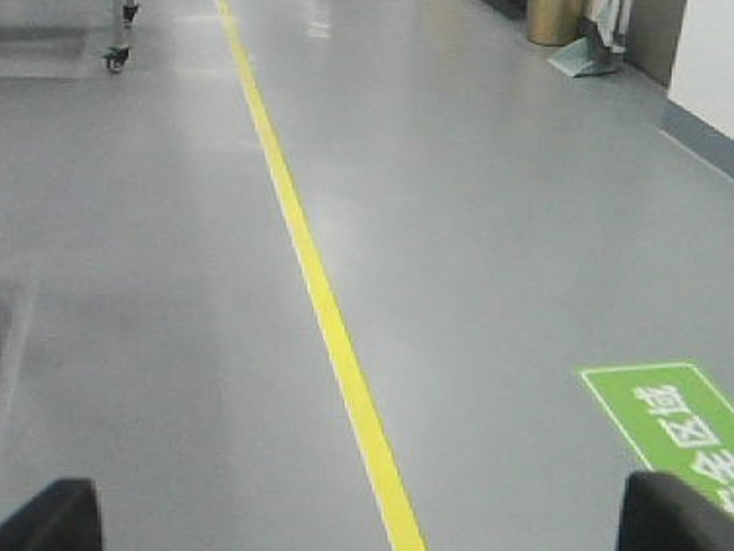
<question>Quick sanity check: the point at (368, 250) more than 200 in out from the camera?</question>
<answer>no</answer>
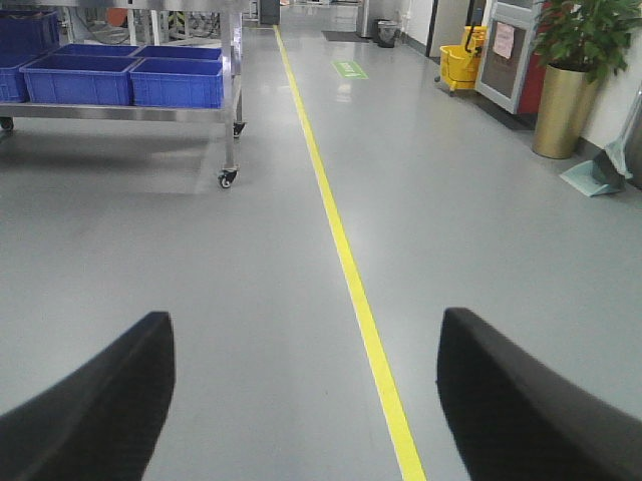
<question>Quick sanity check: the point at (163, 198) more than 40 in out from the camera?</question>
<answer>yes</answer>
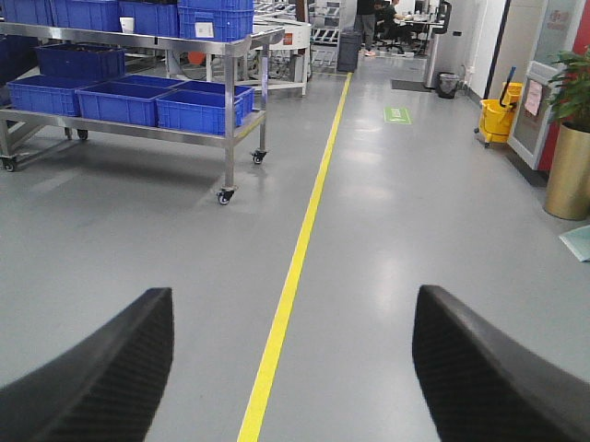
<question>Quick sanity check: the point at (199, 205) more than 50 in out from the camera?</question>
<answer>yes</answer>
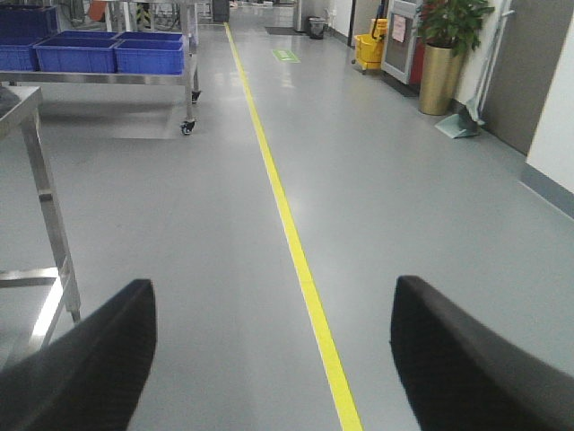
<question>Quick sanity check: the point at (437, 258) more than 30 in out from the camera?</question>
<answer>yes</answer>
